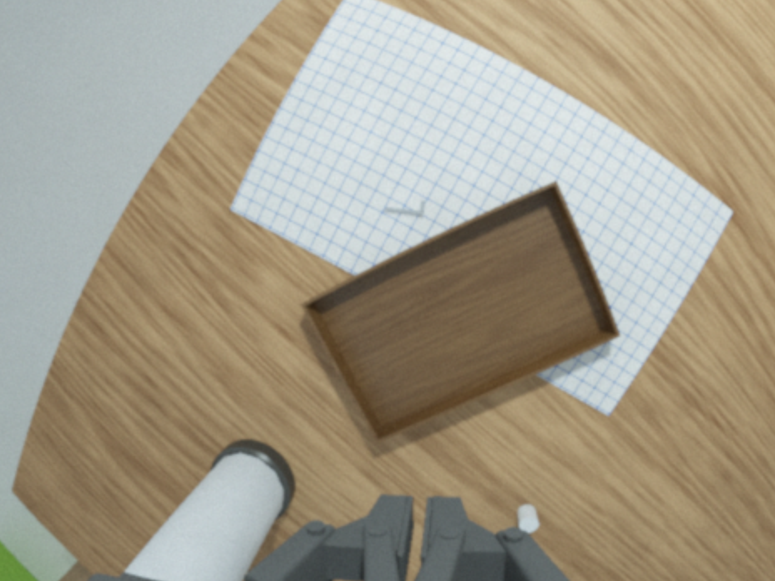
| fingertip approach distance the hex key | 29.3 centimeters |
| fingertip approach distance the tray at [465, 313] | 29.3 centimeters |
| fingertip approach distance the cap | 27.5 centimeters |
